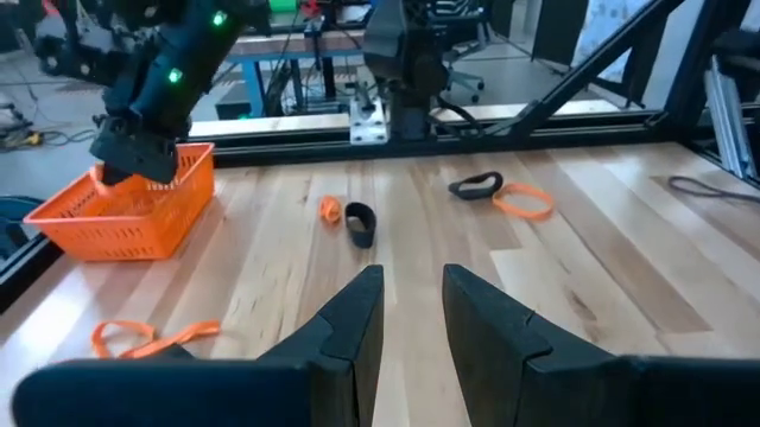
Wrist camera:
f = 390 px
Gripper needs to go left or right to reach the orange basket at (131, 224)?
left
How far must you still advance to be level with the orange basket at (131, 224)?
8.1 inches
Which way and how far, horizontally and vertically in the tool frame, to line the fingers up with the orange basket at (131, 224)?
left 8.8 inches, down 2.4 inches
